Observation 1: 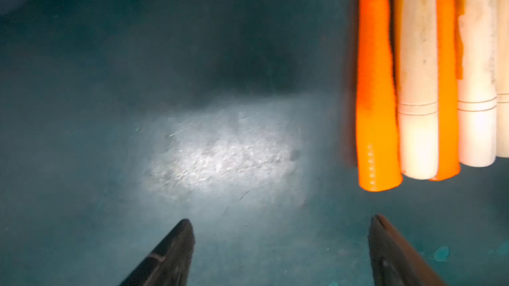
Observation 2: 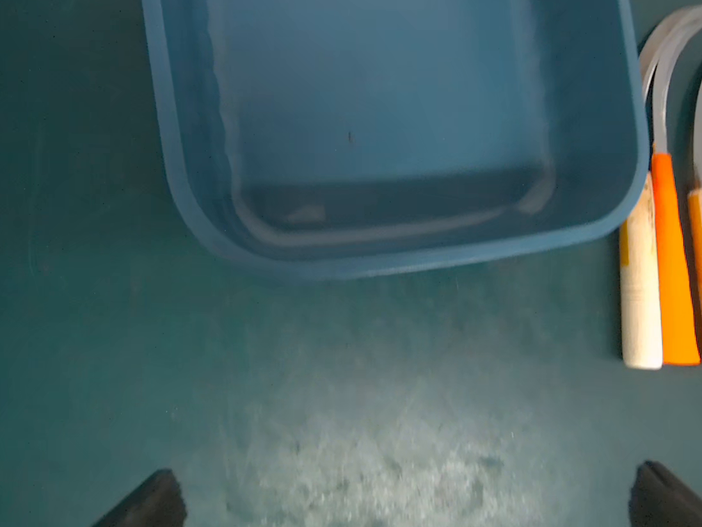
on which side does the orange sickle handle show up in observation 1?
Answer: right
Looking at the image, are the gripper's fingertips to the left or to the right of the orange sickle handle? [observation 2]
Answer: left
